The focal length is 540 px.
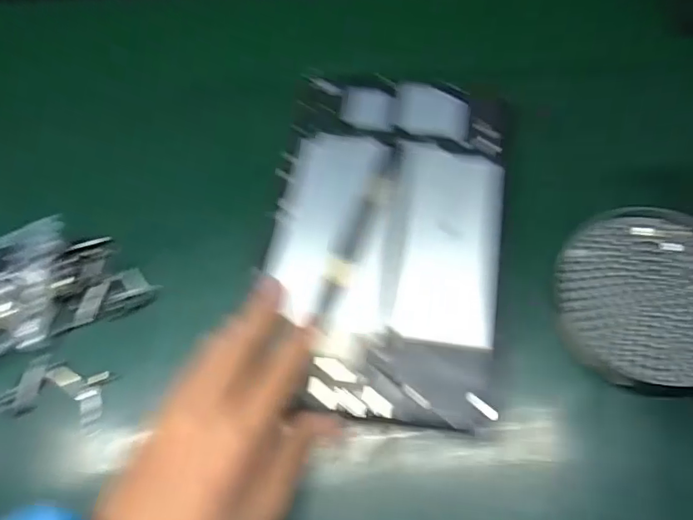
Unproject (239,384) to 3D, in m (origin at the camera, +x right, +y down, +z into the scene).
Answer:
(-0.054, 0.064, 0.282)

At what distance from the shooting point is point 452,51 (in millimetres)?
544

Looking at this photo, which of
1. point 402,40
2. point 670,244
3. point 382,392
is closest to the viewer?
point 382,392

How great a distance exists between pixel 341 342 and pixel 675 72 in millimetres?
375

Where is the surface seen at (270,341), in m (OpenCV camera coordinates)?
(-0.042, 0.046, 0.309)

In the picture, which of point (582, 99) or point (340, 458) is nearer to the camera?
point (340, 458)

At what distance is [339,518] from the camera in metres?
0.299

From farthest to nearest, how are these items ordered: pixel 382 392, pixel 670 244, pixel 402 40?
pixel 402 40
pixel 670 244
pixel 382 392

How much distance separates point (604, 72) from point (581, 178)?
10.3 cm

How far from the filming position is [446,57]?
0.545m

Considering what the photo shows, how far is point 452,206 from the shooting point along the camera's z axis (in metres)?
0.346

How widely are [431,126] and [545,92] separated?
0.664ft

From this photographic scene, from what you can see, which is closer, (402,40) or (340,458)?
(340,458)

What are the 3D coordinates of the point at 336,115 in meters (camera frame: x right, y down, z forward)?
(-0.006, -0.105, 0.388)

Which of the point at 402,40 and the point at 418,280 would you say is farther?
the point at 402,40

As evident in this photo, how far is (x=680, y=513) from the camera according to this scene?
29.2 cm

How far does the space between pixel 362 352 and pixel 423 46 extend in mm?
372

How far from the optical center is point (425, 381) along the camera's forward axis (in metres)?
0.300

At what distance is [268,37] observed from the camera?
556mm

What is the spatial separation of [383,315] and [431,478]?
9.7 centimetres

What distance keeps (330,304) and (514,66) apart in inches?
13.62

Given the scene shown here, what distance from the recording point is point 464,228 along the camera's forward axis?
13.31 inches

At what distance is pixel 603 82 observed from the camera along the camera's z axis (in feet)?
1.575
